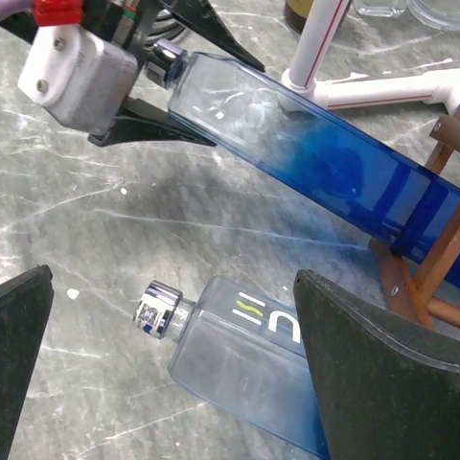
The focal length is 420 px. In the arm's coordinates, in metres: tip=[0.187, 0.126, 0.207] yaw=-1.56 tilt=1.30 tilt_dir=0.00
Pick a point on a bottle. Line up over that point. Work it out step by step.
Bottle: pixel (240, 364)
Spot straight below the gripper: (169, 342)
Offset right in the picture ~ 0.042 m
Offset up in the picture ~ -0.015 m
Picture right, in the arm's axes = (cos(yaw), sin(yaw)) = (cos(-1.56), sin(-1.56)) = (0.011, -1.000)
Picture up, in the arm's axes = (-sin(yaw), cos(yaw)) = (1.000, 0.011)
Move = offset right * picture right + offset up * picture up = 0.042 * (0.011, -1.000) + (-0.015) * (1.000, 0.011) = (-0.015, -0.042) m
Target = tip + move = (0.187, 0.126) + (-0.015, -0.042) = (0.172, 0.084) m
Length of the move = sqrt((-0.015)**2 + (-0.042)**2) = 0.045 m
Lined up before moving (within 0.02 m)? 0.045 >= 0.02, so no
